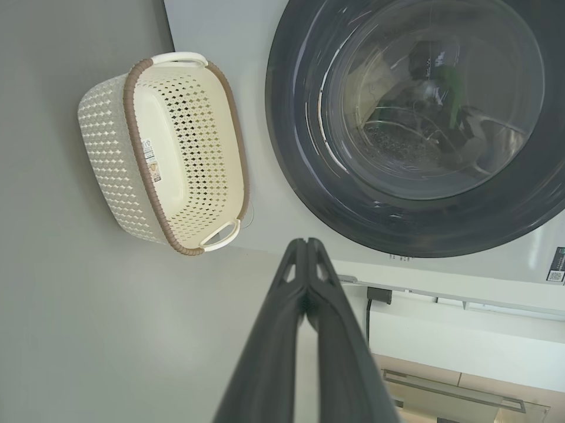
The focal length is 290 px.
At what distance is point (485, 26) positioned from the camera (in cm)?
33.5

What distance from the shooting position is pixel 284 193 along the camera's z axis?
0.54 m

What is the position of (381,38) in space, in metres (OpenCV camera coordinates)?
(0.147, -0.258, 0.404)

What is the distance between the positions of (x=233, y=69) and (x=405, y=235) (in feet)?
1.30

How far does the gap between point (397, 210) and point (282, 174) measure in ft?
0.70

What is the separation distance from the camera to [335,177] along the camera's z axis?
48.7 cm

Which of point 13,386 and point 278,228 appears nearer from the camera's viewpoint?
point 13,386

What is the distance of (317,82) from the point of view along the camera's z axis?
450 mm

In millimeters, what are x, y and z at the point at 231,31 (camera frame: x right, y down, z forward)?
(-83, -294, 462)

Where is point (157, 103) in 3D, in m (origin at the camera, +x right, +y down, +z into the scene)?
(-0.201, -0.175, 0.470)

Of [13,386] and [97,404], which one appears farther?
[97,404]

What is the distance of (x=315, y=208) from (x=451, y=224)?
0.712 feet

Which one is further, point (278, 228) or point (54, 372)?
point (278, 228)

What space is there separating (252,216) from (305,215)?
11.0cm

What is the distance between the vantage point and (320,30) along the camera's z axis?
15.82 inches

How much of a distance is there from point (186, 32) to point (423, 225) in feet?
1.69

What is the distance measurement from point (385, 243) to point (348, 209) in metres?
0.08

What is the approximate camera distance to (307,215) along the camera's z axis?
54.4 centimetres

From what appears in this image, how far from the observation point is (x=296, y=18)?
0.39 meters

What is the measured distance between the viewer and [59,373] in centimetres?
42.6

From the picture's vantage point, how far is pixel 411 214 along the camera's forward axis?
1.495 ft
